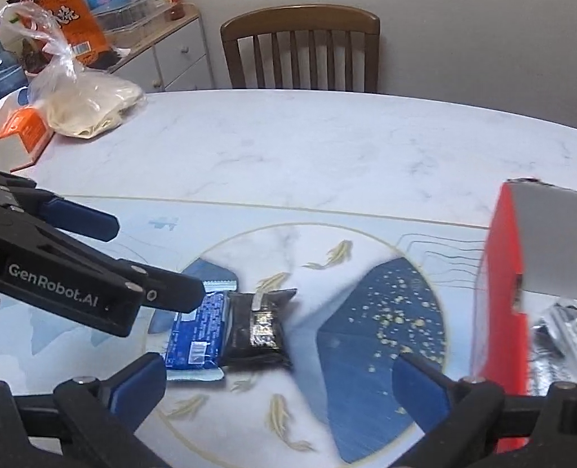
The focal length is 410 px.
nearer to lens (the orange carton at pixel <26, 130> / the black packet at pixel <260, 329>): the black packet
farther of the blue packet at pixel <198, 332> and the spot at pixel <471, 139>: the spot at pixel <471, 139>
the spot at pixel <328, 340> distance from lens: 28.2 centimeters
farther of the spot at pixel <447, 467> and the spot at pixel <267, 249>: the spot at pixel <267, 249>
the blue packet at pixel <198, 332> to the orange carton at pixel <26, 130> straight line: 46.1 centimeters
